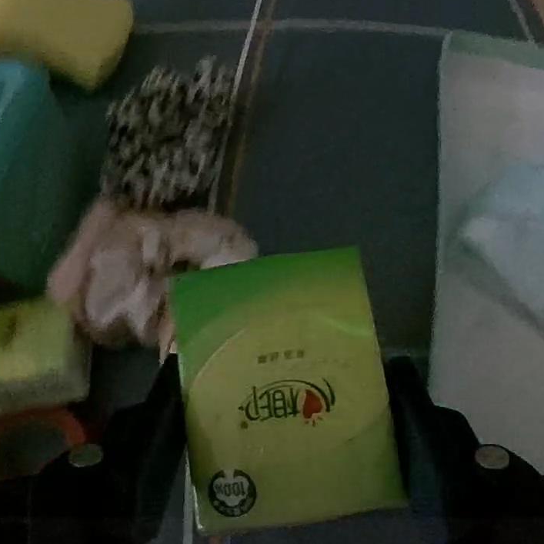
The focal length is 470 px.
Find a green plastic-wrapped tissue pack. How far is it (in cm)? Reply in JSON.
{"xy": [289, 426], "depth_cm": 9.4}
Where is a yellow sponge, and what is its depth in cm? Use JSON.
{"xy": [37, 20], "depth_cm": 22.8}
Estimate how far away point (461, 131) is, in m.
0.231
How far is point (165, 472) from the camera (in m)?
0.085
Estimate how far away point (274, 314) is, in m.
0.105
